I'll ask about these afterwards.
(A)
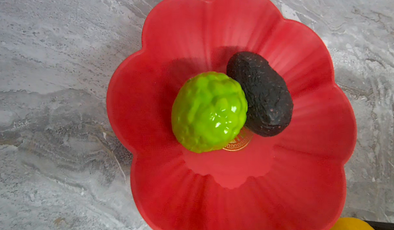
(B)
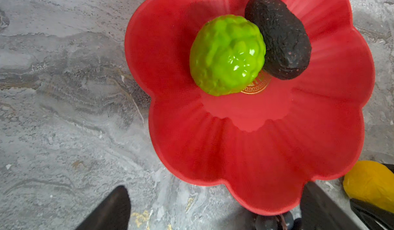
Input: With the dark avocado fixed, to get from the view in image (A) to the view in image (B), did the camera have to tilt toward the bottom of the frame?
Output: yes
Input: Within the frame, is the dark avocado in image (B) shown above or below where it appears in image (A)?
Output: above
